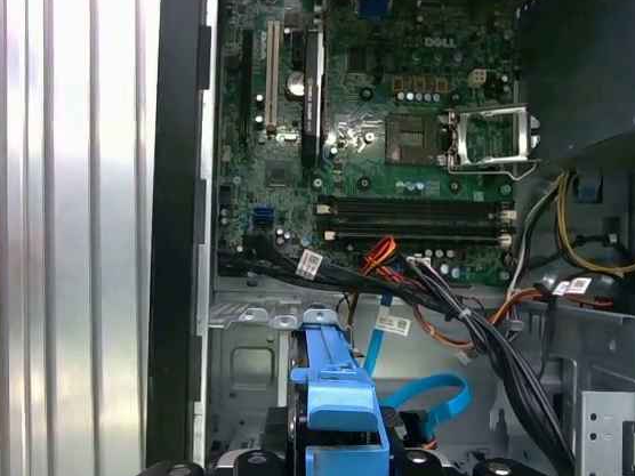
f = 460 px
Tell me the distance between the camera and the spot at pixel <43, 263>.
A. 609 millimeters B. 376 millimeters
B
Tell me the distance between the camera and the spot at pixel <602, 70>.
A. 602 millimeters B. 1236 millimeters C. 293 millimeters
C
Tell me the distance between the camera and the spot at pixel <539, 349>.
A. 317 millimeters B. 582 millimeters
A
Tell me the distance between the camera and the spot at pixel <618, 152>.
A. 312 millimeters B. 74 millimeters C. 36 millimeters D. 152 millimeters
A
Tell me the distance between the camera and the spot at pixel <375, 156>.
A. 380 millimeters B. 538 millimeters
A
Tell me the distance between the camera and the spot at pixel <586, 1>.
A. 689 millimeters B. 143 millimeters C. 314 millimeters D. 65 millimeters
C
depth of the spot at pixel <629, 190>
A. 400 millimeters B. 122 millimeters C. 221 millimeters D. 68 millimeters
A
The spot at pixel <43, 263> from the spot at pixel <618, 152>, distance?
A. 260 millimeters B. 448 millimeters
B
